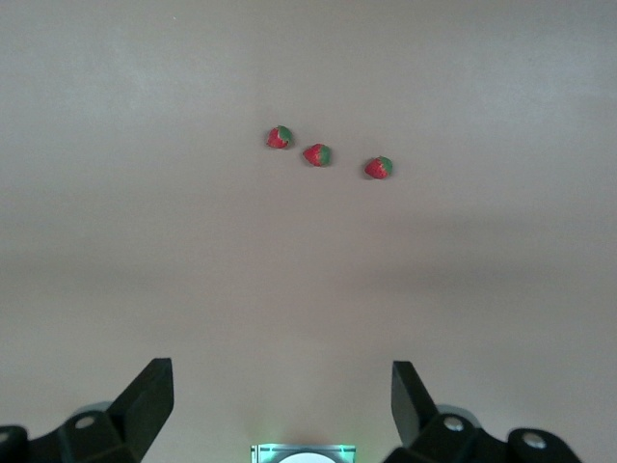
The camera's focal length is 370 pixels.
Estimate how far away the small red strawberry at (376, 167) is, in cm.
53.4
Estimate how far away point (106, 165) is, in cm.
55.4
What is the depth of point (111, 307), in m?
0.615
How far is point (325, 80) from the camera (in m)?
0.528
